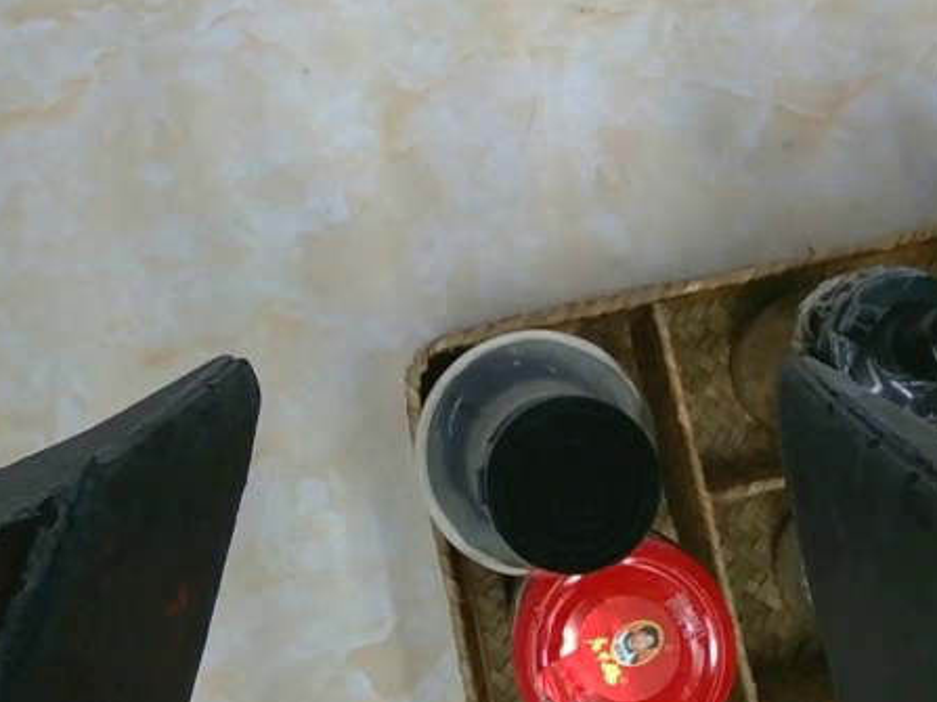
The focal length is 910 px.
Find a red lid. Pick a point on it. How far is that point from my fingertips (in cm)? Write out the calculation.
Where the fingertips would meet: at (511, 382), depth ≈ 14.9 cm
Red lid: at (623, 652), depth ≈ 26.2 cm
Ahead = object depth - fingertip depth = 26.2 - 14.9 = 11.3 cm
Right of the fingertips ≈ 3.3 cm
Down from the fingertips ≈ 9.3 cm
Distance = √(ahead² + right² + down²) = √(11.3² + 3.3² + 9.3²) = 15.0 cm
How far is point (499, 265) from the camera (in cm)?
42.0
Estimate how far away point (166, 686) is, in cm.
11.2
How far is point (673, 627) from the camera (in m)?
0.264
